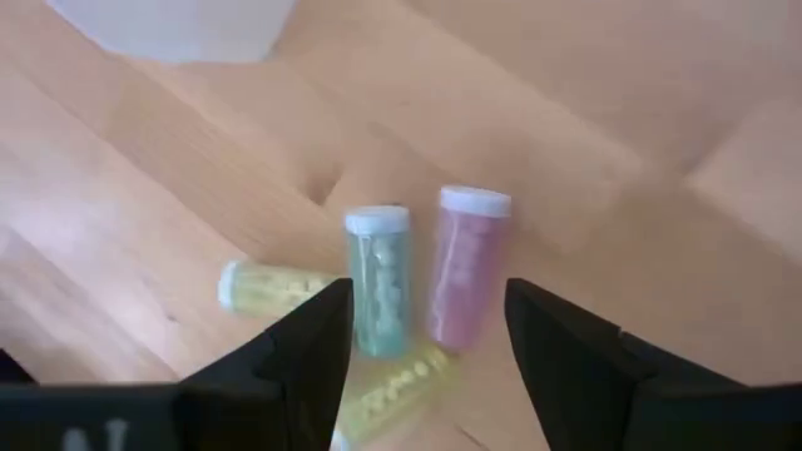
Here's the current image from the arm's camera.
the pinkish bottle located at [474, 208] side relative to gripper (left/right): right
gripper lateral delta to the pale teal bottle located at [377, 224] (centimetres; use signs: + is right): -1.9
lens-to-pale teal bottle located at [377, 224] distance (centimetres): 16.0
range to the pinkish bottle located at [474, 208] (centimetres): 15.3
vertical error from the tool axis to the pinkish bottle located at [474, 208], wrist view (centimetres; positive means down): -0.8
